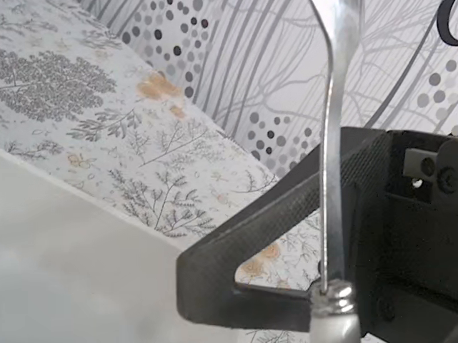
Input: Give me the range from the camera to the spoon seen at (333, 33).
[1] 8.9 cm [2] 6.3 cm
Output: [1]
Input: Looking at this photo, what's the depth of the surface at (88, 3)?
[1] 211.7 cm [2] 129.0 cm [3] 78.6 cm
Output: [3]
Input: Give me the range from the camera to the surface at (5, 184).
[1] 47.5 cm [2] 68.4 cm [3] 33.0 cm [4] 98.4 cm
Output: [3]
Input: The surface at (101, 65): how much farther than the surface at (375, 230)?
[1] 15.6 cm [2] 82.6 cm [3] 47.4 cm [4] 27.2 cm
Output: [3]
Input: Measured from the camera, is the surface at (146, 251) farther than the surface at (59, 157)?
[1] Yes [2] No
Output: [2]
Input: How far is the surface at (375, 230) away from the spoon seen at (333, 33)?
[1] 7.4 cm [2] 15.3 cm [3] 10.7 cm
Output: [1]
